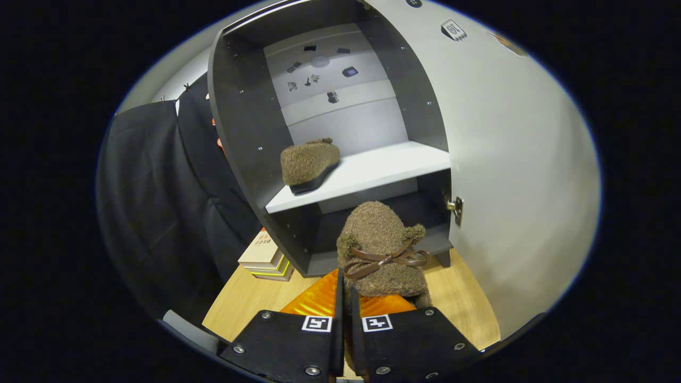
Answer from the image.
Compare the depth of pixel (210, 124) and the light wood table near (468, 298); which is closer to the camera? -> Pretty sure it's the light wood table near (468, 298).
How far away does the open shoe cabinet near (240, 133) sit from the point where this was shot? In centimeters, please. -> I'd say 23.0 cm.
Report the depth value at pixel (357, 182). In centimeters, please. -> I'd estimate 24.6 cm.
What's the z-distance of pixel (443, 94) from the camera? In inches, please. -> Depth: 6.4 in.
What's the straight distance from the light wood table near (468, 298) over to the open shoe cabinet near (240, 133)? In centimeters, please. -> Roughly 54.3 cm in a straight line.
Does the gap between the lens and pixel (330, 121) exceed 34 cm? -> yep
